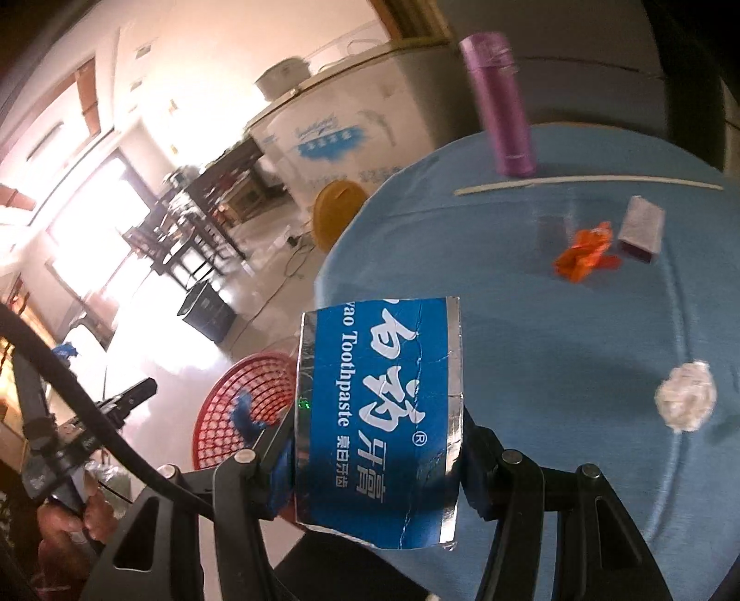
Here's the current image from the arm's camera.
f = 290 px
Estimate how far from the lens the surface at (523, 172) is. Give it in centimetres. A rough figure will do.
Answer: 33cm
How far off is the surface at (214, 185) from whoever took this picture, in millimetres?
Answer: 1757mm
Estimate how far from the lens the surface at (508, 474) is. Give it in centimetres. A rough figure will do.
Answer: 7cm
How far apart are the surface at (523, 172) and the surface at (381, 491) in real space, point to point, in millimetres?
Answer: 433mm
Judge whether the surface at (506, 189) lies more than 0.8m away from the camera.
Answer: no
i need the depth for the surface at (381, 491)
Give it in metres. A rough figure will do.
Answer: 0.08m
